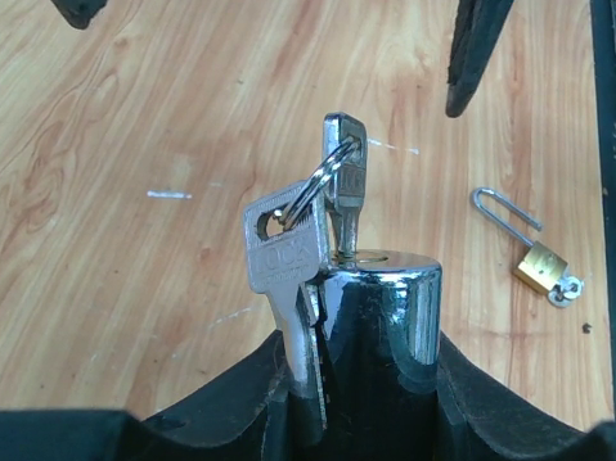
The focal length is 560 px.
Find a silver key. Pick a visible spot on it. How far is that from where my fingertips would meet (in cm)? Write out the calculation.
Where the fingertips would meet: at (365, 323), depth ≈ 14.9 cm
Silver key: at (288, 256), depth ≈ 8.9 cm
Ahead = object depth - fingertip depth = 8.9 - 14.9 = -6.0 cm
Right of the fingertips ≈ -1.2 cm
Down from the fingertips ≈ -1.8 cm
Total distance = √(ahead² + right² + down²) = √((-6.0)² + (-1.2)² + (-1.8)²) = 6.4 cm
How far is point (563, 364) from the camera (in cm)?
34.3
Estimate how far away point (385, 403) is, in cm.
8.7
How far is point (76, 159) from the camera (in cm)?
34.3
